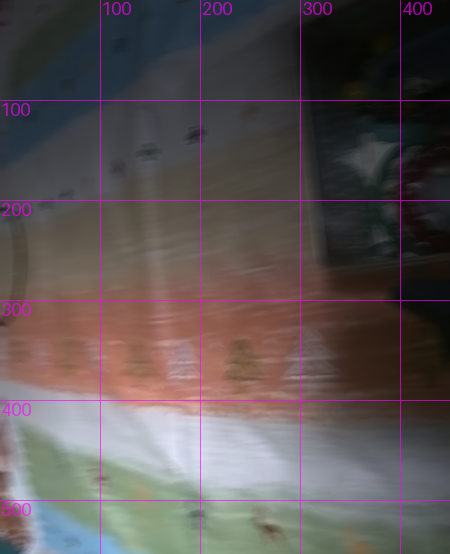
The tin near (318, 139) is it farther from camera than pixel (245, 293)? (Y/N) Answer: N
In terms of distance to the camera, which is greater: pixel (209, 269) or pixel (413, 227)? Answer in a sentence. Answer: The farther one is pixel (209, 269).
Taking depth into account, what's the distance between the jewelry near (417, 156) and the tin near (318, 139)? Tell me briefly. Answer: Somewhere around 2.4 inches.
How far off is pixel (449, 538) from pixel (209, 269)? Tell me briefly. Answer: About 10.5 inches, straight-line.
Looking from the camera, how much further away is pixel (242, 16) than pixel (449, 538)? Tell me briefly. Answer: Looks like 4.3 inches.
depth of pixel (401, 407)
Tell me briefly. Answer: Approximately 10.7 inches.
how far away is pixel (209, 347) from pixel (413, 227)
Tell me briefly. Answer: Somewhere around 7.6 inches.
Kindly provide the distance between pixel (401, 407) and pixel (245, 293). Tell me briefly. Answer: roughly 5.6 inches
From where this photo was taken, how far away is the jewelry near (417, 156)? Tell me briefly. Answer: Roughly 10.3 inches from the viewpoint.
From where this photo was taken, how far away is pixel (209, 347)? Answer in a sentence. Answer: That's 15.3 inches.
